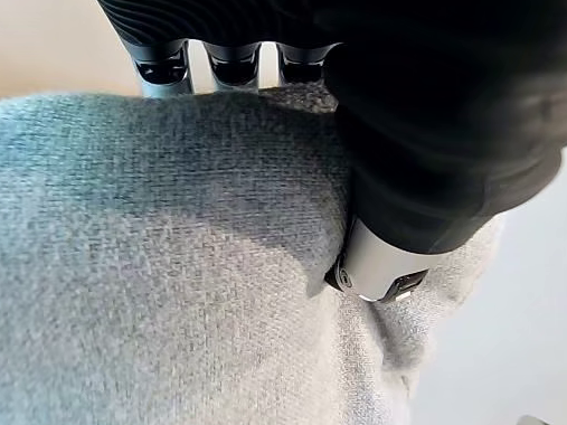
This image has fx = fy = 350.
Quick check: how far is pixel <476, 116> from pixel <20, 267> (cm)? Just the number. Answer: 10.5
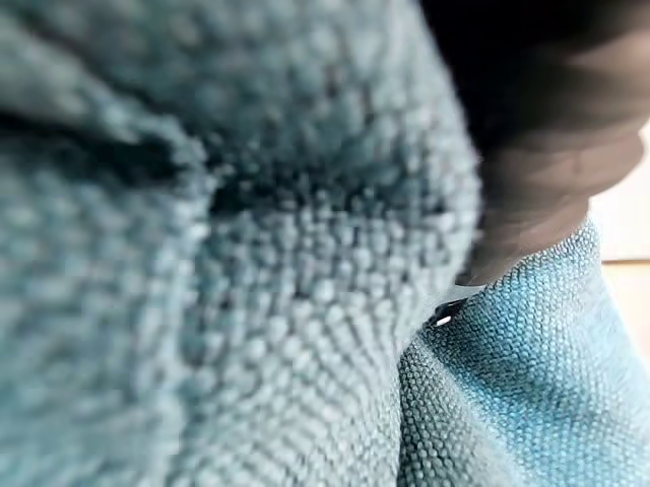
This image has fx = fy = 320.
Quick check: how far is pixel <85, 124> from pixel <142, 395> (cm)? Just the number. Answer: 5.3
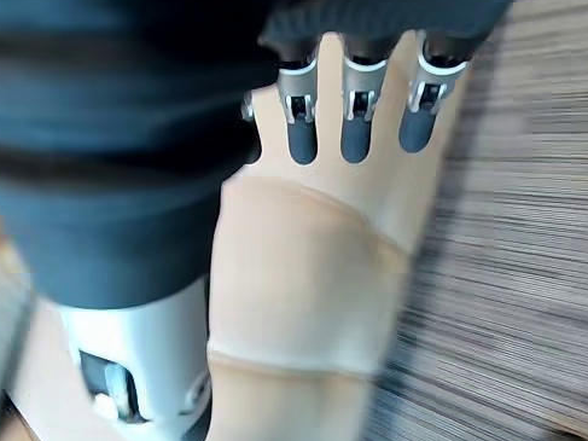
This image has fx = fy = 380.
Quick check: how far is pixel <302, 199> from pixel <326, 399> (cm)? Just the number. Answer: 22.3
